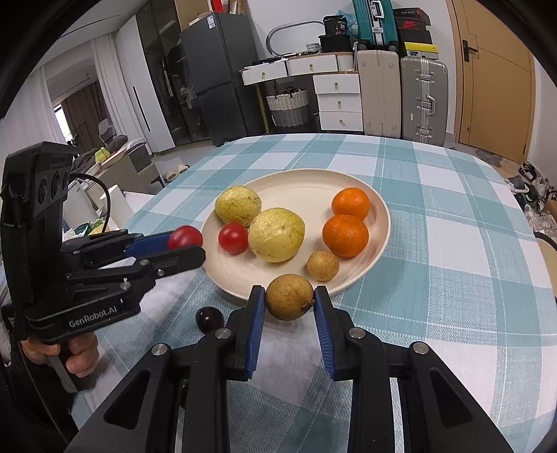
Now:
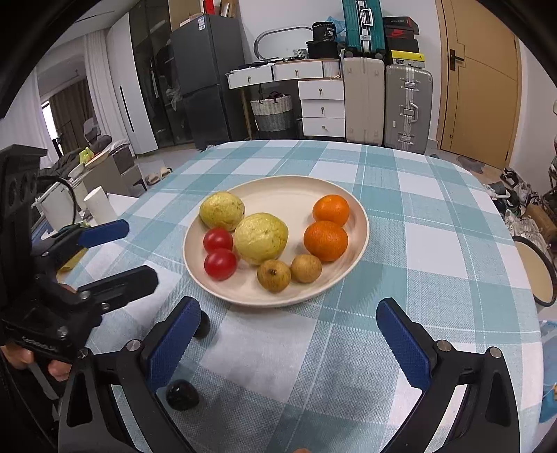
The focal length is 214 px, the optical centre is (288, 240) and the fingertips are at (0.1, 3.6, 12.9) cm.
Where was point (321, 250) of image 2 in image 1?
[340, 245]
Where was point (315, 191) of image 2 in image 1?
[334, 184]
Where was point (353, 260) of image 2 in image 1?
[374, 256]
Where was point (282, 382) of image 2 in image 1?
[297, 384]
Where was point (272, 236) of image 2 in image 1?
[289, 231]
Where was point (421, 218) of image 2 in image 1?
[443, 212]
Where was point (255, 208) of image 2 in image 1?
[271, 203]
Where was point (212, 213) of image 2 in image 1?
[227, 208]
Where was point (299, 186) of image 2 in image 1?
[317, 180]
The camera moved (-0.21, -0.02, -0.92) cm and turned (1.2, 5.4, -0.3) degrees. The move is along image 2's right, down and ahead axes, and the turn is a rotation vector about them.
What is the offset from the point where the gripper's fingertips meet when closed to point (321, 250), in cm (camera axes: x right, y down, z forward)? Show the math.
Same point in image 1: (340, 245)
Lens distortion: small
Corrected for the turn = (340, 245) rotated by (-1.2, -5.4, 0.3) degrees = (319, 250)
Disparity in x = 319 - 321 = -2 px, too small to triangulate
Depth by eye ≈ 20.6 cm
Right of the camera = (x - centre x) * depth / focal length = (321 - 288) * 20.6 / 214 = 3.2 cm
Down from the camera = (y - centre y) * depth / focal length = (250 - 240) * 20.6 / 214 = 1.0 cm
From the fingertips = (right, down, depth) - fingertips = (3.2, 1.0, 20.6) - (0.1, 3.6, 12.9) = (3.1, -2.6, 7.7) cm
Is that point where the fingertips would close? no
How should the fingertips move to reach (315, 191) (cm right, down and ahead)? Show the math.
Same point in image 1: (334, 184)
Lens distortion: small
Corrected for the turn = (334, 184) rotated by (-1.2, -5.4, 0.3) degrees = (313, 190)
Disparity in x = 313 - 315 = -2 px, too small to triangulate
Depth by eye ≈ 30.9 cm
Right of the camera ≈ 4.0 cm
Down from the camera ≈ -7.4 cm
From the fingertips = (right, down, depth) - fingertips = (4.0, -7.4, 30.9) - (0.1, 3.6, 12.9) = (3.9, -11.0, 18.0) cm
Is that point where the fingertips would close? no
